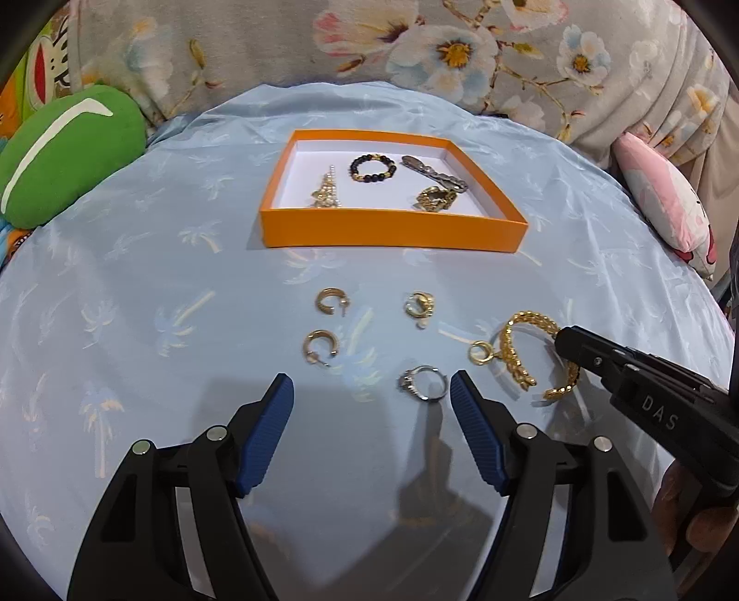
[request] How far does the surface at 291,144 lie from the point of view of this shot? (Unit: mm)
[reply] 282 mm
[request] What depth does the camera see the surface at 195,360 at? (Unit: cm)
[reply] 13.0 cm
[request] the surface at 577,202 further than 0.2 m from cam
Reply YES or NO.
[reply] YES
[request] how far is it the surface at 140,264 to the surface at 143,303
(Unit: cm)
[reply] 4.9 cm
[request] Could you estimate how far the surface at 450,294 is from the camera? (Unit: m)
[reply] 0.181 m
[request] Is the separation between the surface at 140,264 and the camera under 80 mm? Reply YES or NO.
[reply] NO
